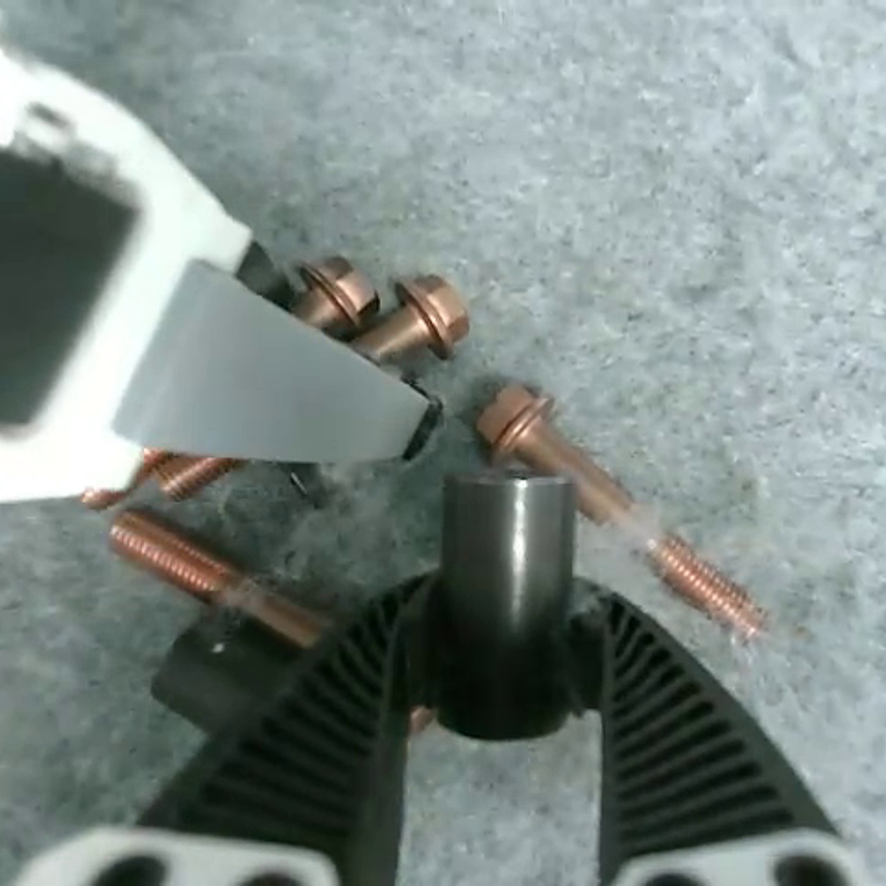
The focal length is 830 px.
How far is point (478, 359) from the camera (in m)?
0.189
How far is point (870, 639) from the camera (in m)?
0.172
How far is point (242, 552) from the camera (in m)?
0.167
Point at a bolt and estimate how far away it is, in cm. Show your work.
Location: (517, 429)
Opposite edges: (494, 401), (717, 620)
Apparent size = √((717 - 494)² + (620 - 401)²) = 313 px
Physical size ≈ 6.3 cm
Distance = focal length × physical size / apparent size = 830 × 6.3 / 313 = 16.7 cm
